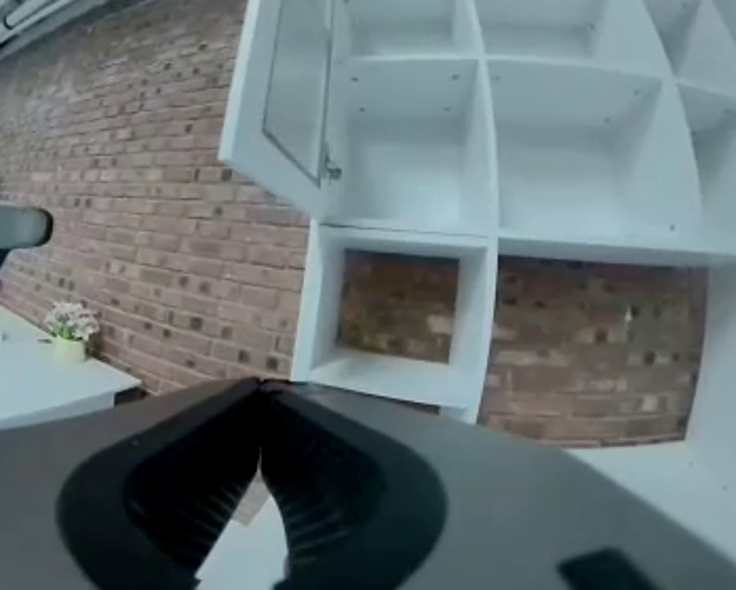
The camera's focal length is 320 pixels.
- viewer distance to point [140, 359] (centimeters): 88.7
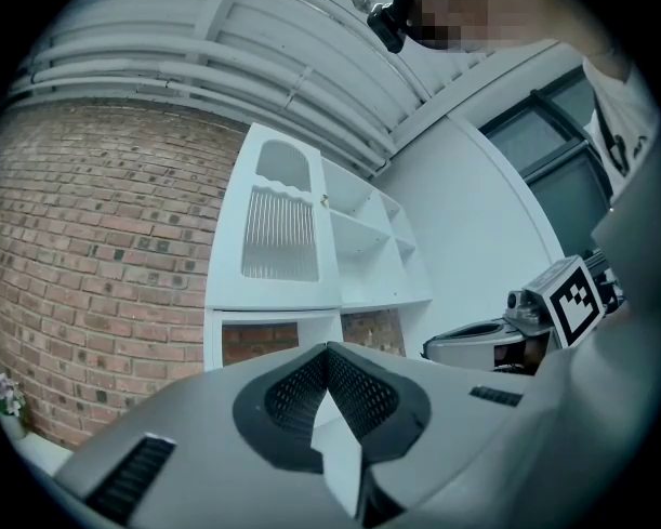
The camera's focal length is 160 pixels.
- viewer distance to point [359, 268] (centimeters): 89.5
